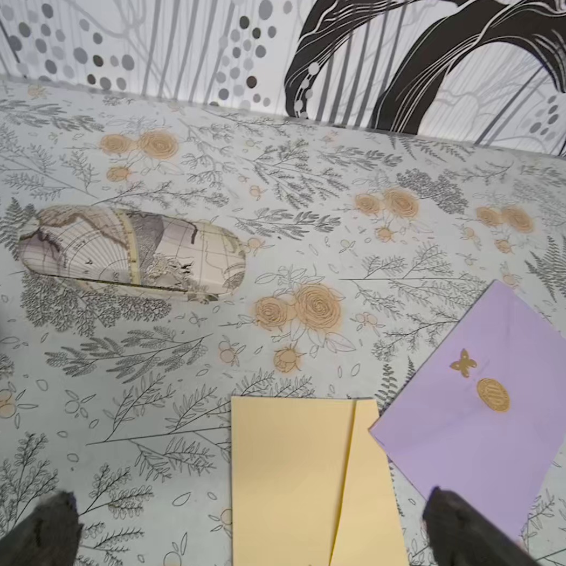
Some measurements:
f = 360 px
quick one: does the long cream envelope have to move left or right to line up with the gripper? left
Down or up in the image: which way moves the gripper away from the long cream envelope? up
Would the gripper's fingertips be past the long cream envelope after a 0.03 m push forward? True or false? false
